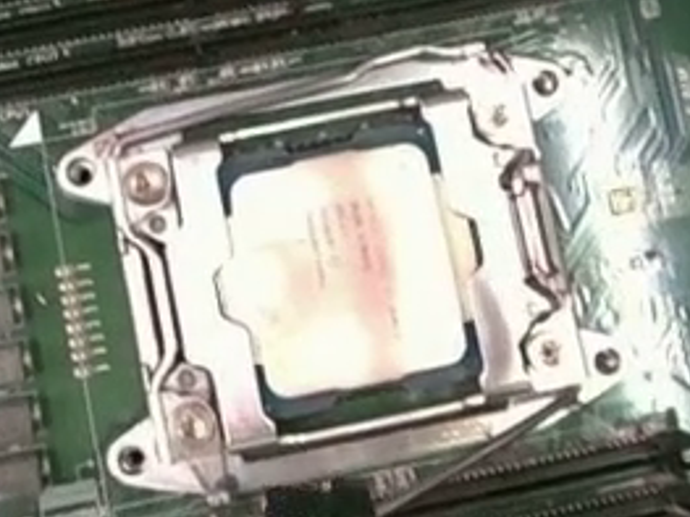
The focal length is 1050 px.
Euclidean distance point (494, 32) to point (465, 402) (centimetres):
7.3
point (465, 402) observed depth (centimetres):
20.5
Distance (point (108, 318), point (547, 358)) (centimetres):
8.4
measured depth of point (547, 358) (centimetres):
20.6
